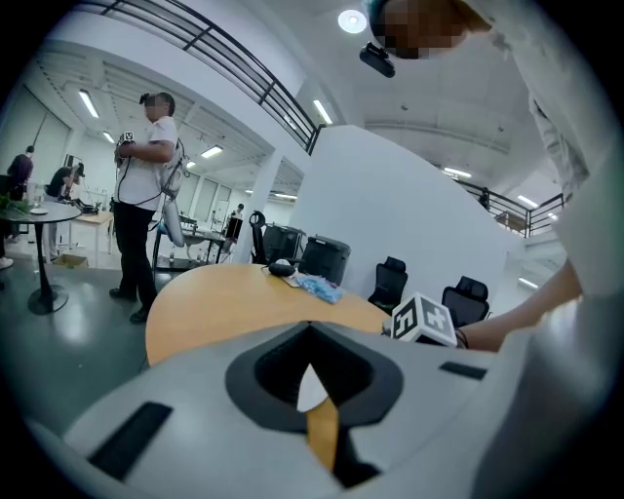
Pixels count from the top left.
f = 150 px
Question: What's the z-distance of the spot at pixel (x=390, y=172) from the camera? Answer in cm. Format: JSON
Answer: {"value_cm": 221}

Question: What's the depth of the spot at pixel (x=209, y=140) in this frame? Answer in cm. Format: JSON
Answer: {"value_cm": 250}

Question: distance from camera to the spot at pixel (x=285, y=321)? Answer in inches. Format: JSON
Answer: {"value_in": 17}

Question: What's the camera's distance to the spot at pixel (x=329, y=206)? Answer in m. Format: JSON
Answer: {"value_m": 2.68}

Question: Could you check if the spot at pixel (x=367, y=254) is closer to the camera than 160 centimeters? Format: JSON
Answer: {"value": false}

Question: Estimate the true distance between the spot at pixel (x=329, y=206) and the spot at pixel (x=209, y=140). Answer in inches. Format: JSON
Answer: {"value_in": 124}

